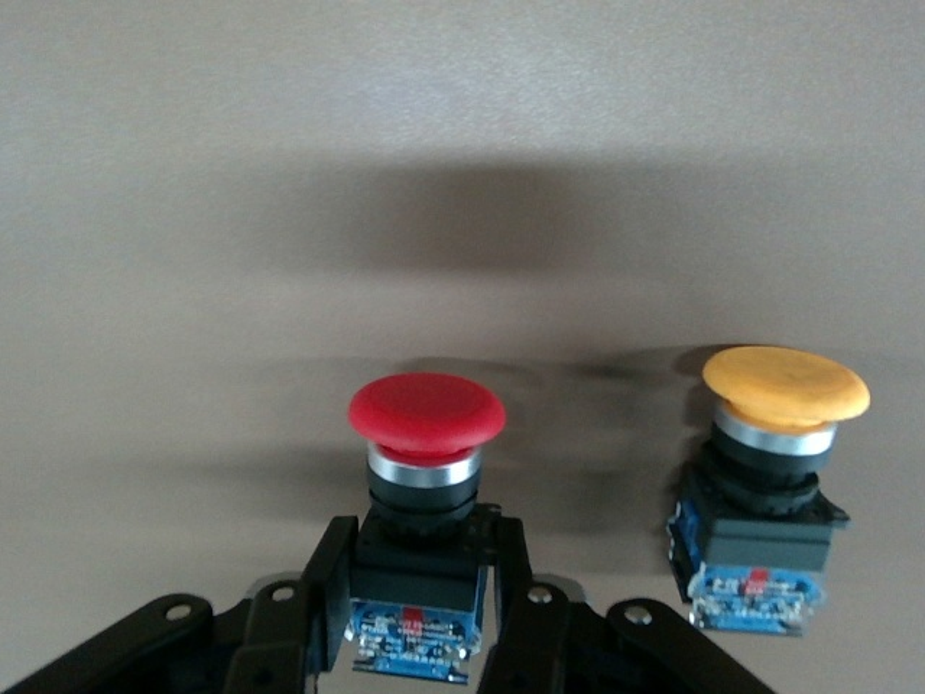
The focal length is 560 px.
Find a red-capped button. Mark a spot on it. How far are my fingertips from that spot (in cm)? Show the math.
Where the fingertips would meet: at (429, 553), depth ≈ 16.4 cm
Red-capped button: at (422, 415), depth ≈ 13.5 cm
Ahead = object depth − fingertip depth = 13.5 − 16.4 = -2.9 cm
Right of the fingertips ≈ 0.0 cm
Down from the fingertips ≈ -4.4 cm
Straight-line distance = √(ahead² + right² + down²) = √((-2.9)² + 0.0² + (-4.4)²) = 5.3 cm
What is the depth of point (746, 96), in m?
0.14
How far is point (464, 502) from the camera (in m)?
0.14
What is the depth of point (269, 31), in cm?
14.8
